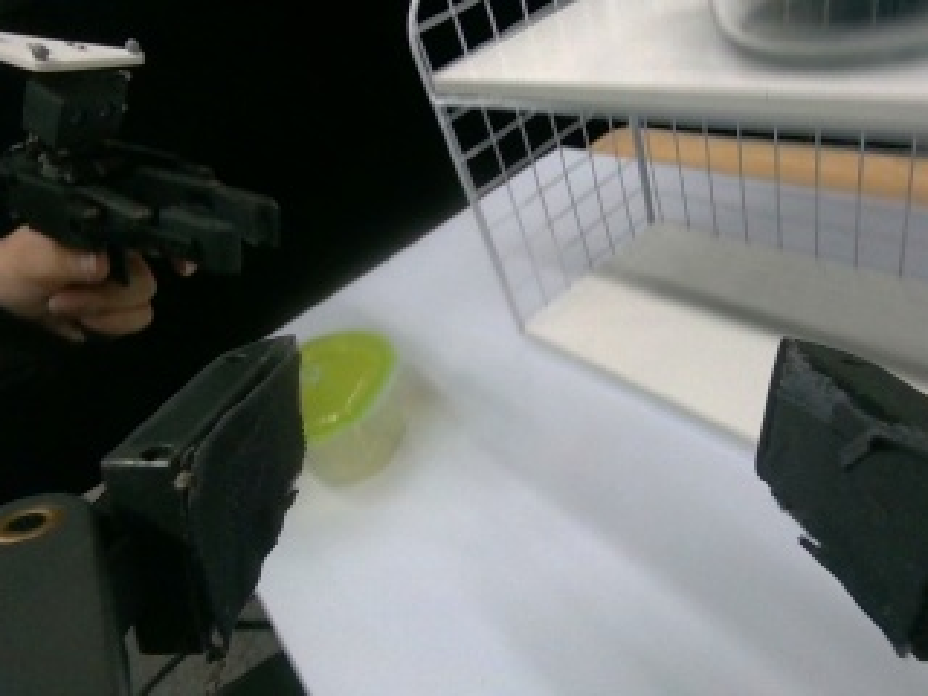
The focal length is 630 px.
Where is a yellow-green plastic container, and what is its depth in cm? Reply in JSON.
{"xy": [352, 366], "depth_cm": 42.3}
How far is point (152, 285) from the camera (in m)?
0.397
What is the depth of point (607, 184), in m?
0.615
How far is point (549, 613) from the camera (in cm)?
30.6
